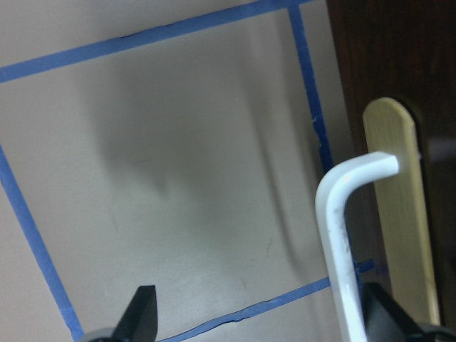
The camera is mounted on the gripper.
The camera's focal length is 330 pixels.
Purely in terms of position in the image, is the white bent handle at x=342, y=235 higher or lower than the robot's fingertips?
Higher.
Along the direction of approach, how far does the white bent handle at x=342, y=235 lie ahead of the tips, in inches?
Roughly 0.4 inches.
